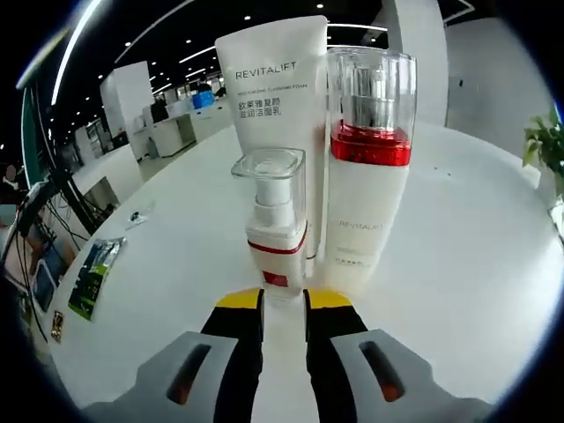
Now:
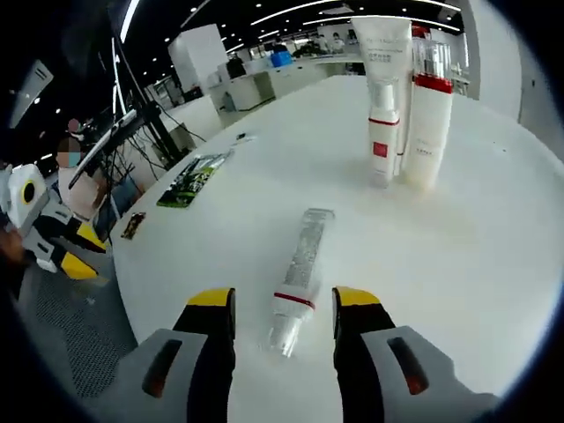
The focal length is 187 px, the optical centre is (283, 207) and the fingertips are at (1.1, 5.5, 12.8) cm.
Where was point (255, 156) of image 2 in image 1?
[149, 247]
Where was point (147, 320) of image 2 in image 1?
out of view
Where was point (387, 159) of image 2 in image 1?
[289, 286]
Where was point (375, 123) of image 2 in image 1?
[262, 251]
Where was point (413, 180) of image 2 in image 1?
[336, 287]
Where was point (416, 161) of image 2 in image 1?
[337, 271]
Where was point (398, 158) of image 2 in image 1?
[309, 261]
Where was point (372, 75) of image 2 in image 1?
[247, 148]
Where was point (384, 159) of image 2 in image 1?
[284, 287]
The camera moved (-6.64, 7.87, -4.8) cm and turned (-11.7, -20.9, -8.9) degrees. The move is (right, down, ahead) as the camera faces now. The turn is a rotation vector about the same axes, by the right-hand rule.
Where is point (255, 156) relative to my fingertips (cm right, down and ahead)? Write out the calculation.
Match in image 1: (149, 247)
Lens distortion: too large to triangulate
Estimated depth ≈ 31.0 cm
Right of the camera ≈ -4.9 cm
Down from the camera ≈ -8.8 cm
From the fingertips = (right, down, depth) - fingertips = (-4.9, -8.8, 31.0) - (1.1, 5.5, 12.8) = (-6.0, -14.3, 18.2) cm
Between the fingers? no
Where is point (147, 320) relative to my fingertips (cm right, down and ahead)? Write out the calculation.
Match in image 1: out of view, so can't triangulate
Estimated depth ≈ 14.1 cm
Right of the camera ≈ -15.5 cm
Down from the camera ≈ 12.9 cm
From the fingertips = (right, down, depth) - fingertips = (-15.5, 12.9, 14.1) - (1.1, 5.5, 12.8) = (-16.6, 7.4, 1.3) cm
Between the fingers? no
